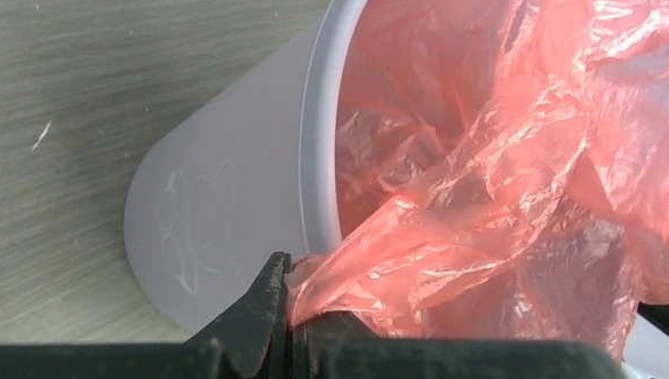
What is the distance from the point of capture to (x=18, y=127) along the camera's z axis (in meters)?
0.330

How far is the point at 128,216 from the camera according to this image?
14.25 inches

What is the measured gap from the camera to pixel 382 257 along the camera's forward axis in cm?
12.9

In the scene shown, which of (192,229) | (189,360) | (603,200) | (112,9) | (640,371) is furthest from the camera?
(640,371)

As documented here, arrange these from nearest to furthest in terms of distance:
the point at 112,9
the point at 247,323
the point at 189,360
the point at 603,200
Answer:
the point at 189,360
the point at 247,323
the point at 603,200
the point at 112,9

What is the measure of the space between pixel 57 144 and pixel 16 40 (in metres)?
0.078

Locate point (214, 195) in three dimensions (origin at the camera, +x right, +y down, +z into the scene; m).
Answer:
(-0.063, 0.003, 0.254)

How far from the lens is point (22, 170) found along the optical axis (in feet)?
1.077

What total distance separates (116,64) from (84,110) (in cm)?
4.7

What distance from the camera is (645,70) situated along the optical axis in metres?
0.203

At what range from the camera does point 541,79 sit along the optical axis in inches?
7.12

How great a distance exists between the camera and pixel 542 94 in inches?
7.04

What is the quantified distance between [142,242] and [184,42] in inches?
7.31

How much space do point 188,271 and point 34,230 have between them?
0.442 feet

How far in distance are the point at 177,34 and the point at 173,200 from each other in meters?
0.193

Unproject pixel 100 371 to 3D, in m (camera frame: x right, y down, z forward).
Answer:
(-0.016, 0.012, 0.031)

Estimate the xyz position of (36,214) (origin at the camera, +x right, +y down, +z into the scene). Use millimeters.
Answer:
(-210, 18, 331)

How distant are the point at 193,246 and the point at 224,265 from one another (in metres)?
0.034

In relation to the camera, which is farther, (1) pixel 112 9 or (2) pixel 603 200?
(1) pixel 112 9

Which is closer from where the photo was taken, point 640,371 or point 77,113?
point 77,113

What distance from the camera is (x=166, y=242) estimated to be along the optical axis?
0.986 feet

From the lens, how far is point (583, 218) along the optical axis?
0.680 feet

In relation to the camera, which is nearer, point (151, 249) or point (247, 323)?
point (247, 323)
